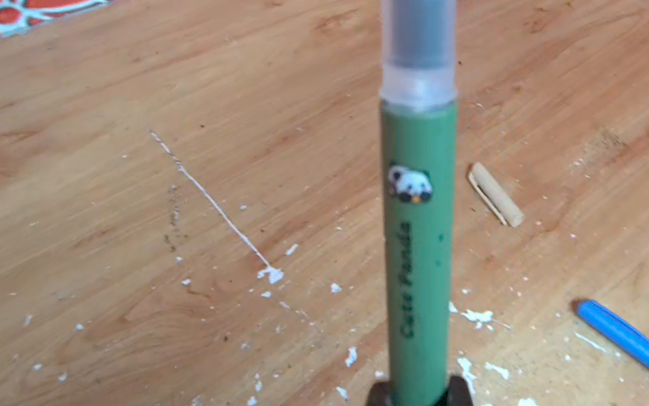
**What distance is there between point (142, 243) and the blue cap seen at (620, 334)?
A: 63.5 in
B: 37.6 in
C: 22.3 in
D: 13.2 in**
D

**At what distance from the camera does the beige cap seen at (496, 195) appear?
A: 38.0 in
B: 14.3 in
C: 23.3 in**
B

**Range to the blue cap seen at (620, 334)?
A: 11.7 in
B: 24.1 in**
A

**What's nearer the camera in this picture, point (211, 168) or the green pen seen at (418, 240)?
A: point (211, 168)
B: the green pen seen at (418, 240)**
B

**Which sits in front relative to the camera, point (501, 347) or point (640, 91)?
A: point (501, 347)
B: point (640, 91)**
A

